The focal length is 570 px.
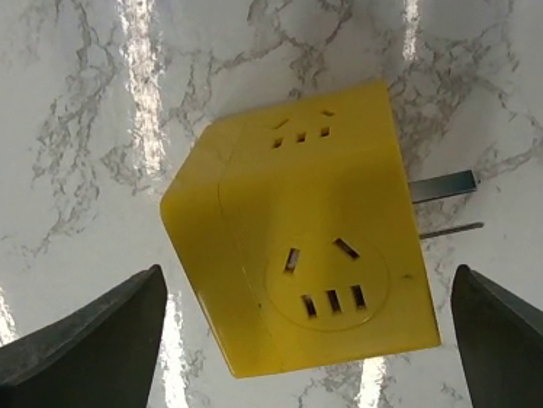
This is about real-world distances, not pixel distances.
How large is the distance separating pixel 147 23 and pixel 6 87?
0.175 ft

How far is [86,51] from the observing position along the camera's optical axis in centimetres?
18.0

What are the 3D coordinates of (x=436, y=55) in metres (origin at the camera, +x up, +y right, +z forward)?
(0.044, 0.050, 0.167)

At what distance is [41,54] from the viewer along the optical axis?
0.182 metres

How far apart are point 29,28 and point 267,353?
0.400 ft

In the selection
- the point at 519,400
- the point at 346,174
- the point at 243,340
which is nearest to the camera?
the point at 519,400

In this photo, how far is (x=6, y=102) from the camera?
191 millimetres

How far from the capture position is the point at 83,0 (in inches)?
6.80

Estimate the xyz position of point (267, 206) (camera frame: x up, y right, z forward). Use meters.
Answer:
(-0.001, -0.001, 0.131)

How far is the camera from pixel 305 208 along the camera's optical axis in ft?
0.426

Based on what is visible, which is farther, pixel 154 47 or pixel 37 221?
pixel 37 221

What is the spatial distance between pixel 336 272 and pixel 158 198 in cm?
8.7

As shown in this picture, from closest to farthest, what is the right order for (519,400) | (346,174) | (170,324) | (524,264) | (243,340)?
1. (519,400)
2. (346,174)
3. (243,340)
4. (524,264)
5. (170,324)

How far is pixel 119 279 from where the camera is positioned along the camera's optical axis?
0.724 feet

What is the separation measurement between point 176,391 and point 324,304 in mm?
130

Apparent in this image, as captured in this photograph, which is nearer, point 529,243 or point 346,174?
point 346,174

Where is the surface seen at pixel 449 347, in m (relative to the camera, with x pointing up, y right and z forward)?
(-0.057, 0.070, 0.219)

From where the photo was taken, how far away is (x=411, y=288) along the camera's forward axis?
5.34 inches

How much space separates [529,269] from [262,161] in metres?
0.117

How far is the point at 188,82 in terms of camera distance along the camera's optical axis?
0.181m

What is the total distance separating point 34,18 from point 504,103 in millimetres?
147

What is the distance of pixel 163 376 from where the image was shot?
24.3 cm

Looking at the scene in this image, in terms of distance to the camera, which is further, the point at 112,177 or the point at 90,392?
the point at 112,177
